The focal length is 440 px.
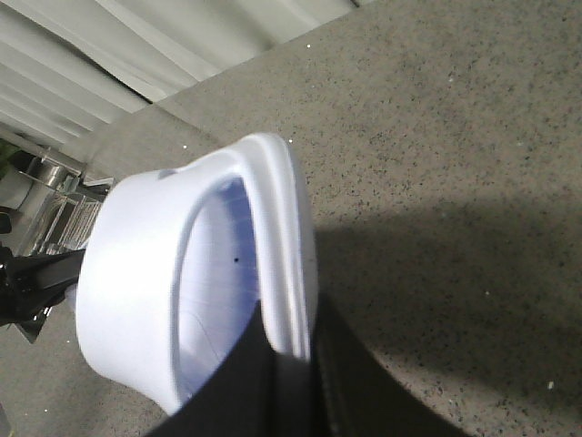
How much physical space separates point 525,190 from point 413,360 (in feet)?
0.40

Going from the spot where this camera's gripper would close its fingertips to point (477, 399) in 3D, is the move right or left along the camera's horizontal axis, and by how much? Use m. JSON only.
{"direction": "right", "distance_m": 0.095}

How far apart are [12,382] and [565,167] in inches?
36.19

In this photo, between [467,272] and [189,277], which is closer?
[189,277]

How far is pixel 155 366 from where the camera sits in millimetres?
119

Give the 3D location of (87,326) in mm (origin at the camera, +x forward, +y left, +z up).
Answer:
(138, 63, -36)

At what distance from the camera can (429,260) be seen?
29.2 centimetres

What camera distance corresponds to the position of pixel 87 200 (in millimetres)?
1110

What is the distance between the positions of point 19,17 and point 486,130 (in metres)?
0.90

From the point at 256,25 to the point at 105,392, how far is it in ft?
1.65

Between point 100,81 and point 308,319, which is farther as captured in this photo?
point 100,81

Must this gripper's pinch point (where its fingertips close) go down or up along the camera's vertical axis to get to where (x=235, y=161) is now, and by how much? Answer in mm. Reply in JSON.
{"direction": "up", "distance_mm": 44}

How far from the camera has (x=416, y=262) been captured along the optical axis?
299mm

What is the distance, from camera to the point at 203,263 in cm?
15.5

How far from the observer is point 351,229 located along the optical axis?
357 millimetres

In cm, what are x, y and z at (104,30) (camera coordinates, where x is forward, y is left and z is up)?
(75.0, 31.8, 29.8)

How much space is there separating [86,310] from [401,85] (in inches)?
13.05

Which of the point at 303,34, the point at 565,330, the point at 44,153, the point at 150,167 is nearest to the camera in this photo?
the point at 565,330

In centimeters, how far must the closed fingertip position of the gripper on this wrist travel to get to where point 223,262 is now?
4.6

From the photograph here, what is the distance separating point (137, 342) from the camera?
0.403 ft

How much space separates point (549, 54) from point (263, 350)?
0.30 meters

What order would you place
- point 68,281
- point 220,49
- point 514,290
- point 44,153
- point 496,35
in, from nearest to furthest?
point 514,290
point 496,35
point 68,281
point 220,49
point 44,153

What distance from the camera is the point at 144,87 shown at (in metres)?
0.92

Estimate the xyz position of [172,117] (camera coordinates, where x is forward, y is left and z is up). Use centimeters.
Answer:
(82.3, 22.5, 16.8)

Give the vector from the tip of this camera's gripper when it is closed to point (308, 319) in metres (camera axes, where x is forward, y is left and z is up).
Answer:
(-0.028, -0.002, 0.010)

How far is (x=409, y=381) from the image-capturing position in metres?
0.27

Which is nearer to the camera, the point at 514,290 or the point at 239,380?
the point at 239,380
